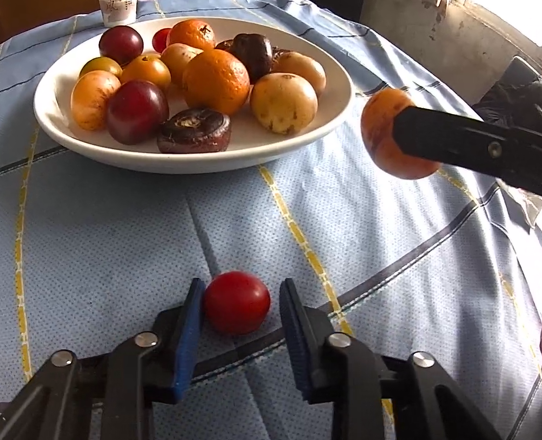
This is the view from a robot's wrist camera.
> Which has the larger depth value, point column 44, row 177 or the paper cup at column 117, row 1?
The paper cup at column 117, row 1.
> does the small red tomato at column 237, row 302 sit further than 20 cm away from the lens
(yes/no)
No.
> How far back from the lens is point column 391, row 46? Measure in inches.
About 14.5 in.
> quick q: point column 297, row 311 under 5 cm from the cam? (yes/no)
No.
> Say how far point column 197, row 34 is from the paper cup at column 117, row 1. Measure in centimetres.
About 23.4 cm.
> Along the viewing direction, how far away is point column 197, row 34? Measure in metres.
About 0.201 m.
